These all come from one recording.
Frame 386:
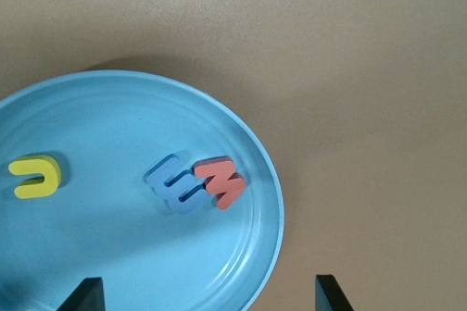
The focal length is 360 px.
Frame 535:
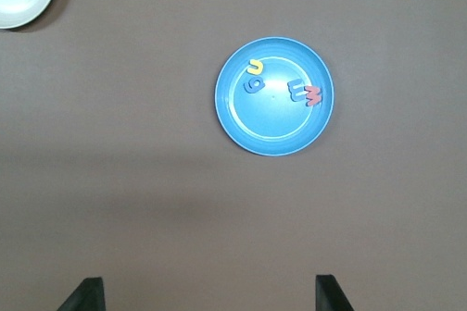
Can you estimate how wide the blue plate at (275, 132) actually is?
Approx. 200 mm.
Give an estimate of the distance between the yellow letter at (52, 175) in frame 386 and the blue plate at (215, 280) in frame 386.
Approx. 129 mm.
